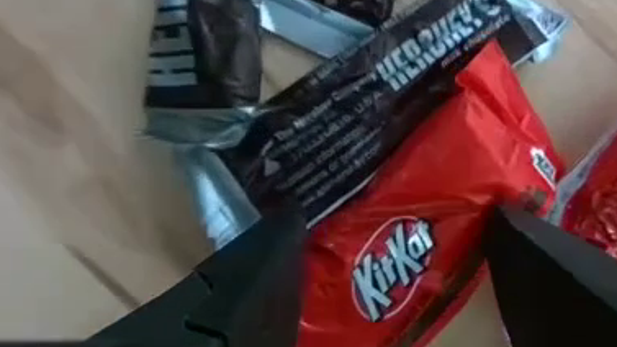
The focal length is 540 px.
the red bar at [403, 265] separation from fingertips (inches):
0.3
